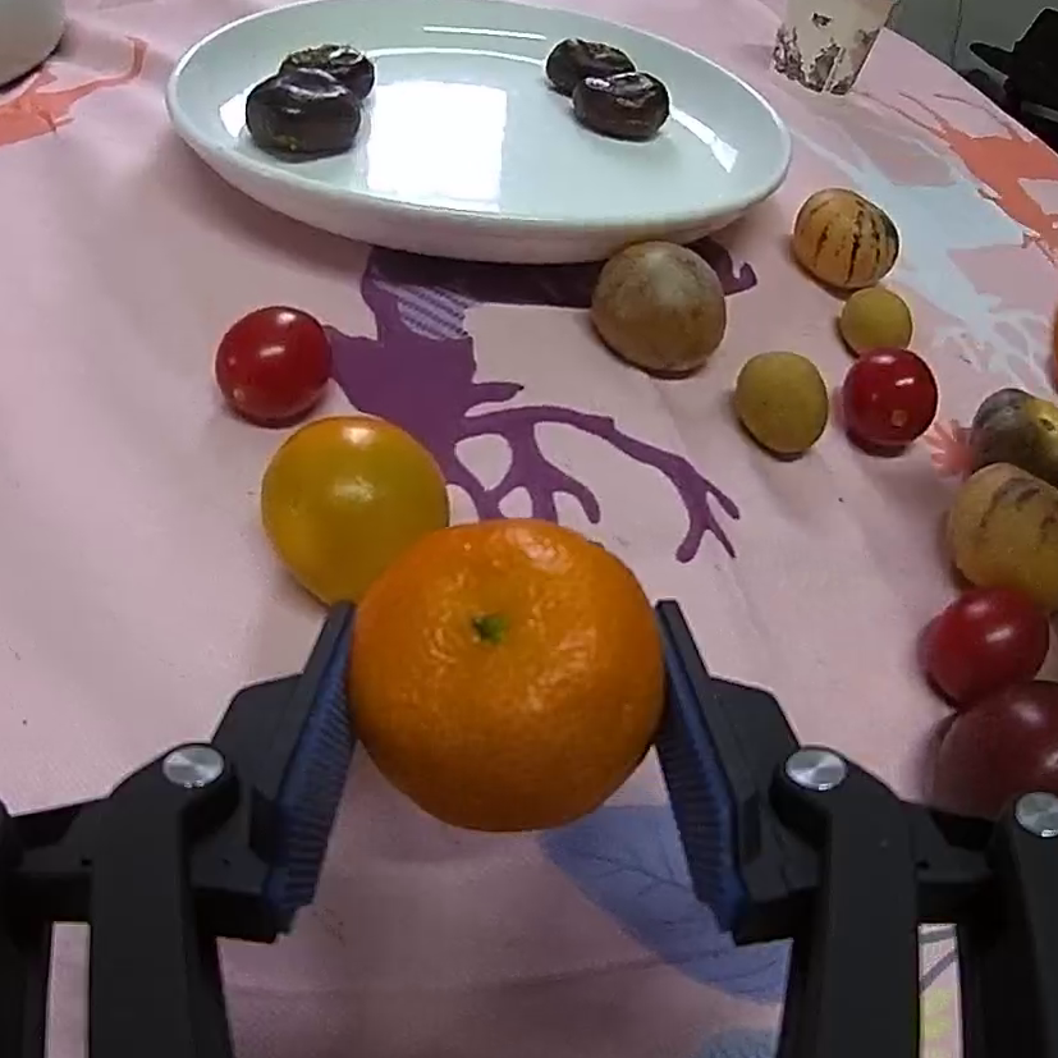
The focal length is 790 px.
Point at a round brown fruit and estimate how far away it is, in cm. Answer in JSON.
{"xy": [662, 312], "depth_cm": 21.4}
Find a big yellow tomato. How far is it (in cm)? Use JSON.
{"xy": [348, 491], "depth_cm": 14.7}
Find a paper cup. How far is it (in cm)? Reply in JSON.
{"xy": [832, 24], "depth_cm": 38.8}
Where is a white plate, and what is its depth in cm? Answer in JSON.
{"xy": [470, 157], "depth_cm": 30.0}
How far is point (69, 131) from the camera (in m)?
0.291
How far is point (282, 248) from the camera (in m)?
0.248
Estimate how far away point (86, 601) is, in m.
0.151
